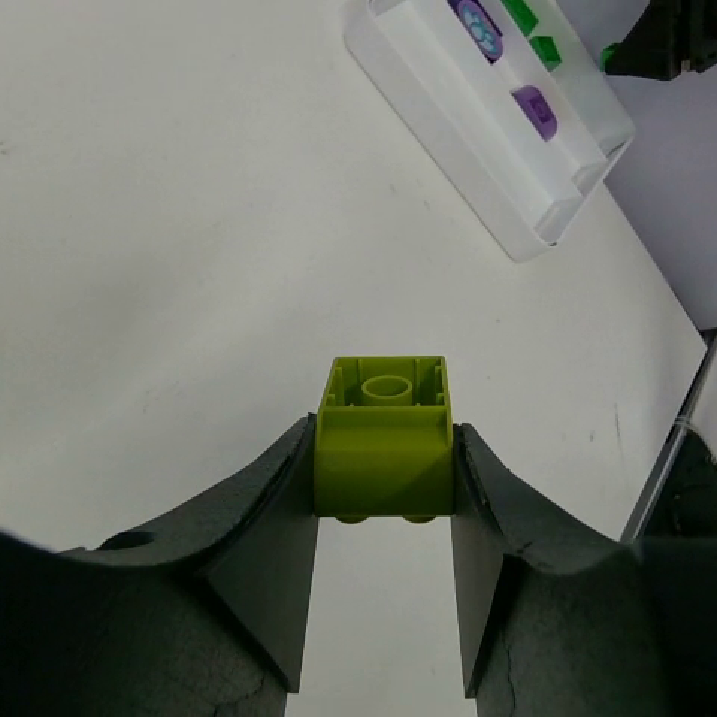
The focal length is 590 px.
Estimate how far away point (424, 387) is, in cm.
16.1
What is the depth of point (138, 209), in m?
0.372
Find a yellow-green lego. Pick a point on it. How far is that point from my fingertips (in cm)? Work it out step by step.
Where the fingertips would meet: pixel (387, 431), depth ≈ 14.9 cm
Yellow-green lego: pixel (386, 439), depth ≈ 13.0 cm
Forward = object depth − fingertip depth = 13.0 − 14.9 = -1.9 cm
Right of the fingertips ≈ 0.1 cm
Down from the fingertips ≈ 0.0 cm
Distance = √(forward² + right² + down²) = √((-1.9)² + 0.1² + 0.0²) = 1.9 cm
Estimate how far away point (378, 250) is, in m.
0.477
